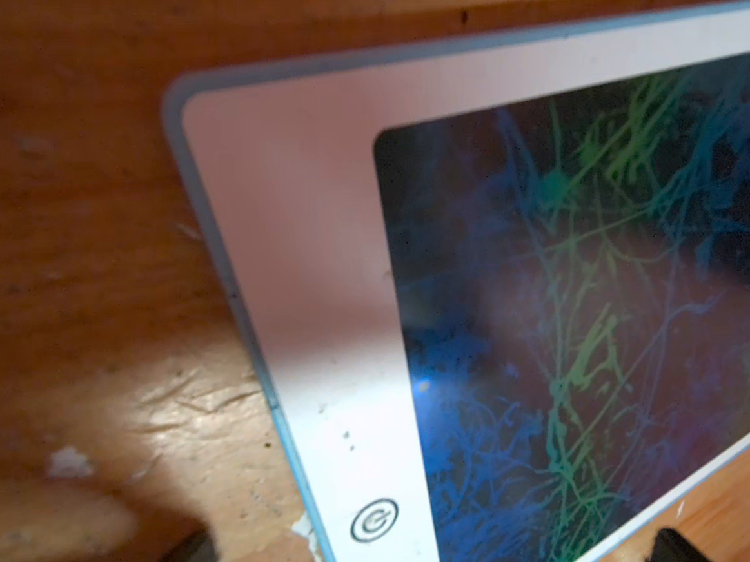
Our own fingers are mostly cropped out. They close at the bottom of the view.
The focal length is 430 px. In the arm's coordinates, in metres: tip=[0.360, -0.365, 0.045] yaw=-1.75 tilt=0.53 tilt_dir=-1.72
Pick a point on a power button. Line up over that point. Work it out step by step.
Power button: at (375, 521)
Spot straight below the gripper: (388, 488)
Offset right in the image ≈ -0.003 m
Offset up in the image ≈ -0.010 m
Image right, in the arm's axes = (cos(yaw), sin(yaw)) = (cos(-1.75), sin(-1.75)) = (-0.178, -0.984)
Image up, in the arm's axes = (-sin(yaw), cos(yaw)) = (0.984, -0.178)
Move = offset right × image right + offset up × image up = -0.003 × (-0.178, -0.984) + (-0.010) × (0.984, -0.178) = (-0.009, 0.005) m
Target = tip + move = (0.360, -0.365) + (-0.009, 0.005) = (0.351, -0.360) m
Length of the move = √((-0.009)² + 0.005²) = 0.010 m
Lined up before the move (within 0.02 m)? 0.010 < 0.02, so yes
